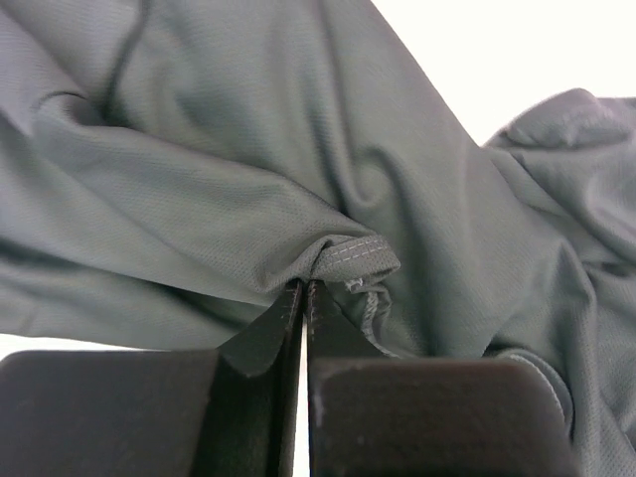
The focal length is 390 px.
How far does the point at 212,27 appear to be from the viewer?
4.90 inches

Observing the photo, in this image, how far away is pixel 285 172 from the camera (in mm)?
135

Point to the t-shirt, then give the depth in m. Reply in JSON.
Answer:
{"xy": [229, 169], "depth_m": 0.126}

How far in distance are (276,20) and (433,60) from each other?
0.241 feet

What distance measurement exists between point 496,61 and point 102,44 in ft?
0.504

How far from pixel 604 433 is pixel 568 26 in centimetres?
17.0

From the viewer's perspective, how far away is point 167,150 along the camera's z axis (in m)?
0.121

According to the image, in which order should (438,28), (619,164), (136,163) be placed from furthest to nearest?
(438,28) > (619,164) > (136,163)

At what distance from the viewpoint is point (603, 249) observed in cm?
15.3

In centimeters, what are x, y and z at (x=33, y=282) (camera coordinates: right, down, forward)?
(-11.2, 1.6, 14.7)

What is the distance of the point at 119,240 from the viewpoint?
0.140 meters

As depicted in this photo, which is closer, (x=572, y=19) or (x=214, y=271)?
(x=214, y=271)

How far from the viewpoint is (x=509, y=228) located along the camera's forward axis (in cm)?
14.3

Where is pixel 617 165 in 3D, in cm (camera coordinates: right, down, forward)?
(10.8, -2.8, 14.1)

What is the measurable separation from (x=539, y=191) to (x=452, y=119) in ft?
0.145

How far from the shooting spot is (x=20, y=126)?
0.123 meters

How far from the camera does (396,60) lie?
5.26 inches

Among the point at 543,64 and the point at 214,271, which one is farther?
the point at 543,64
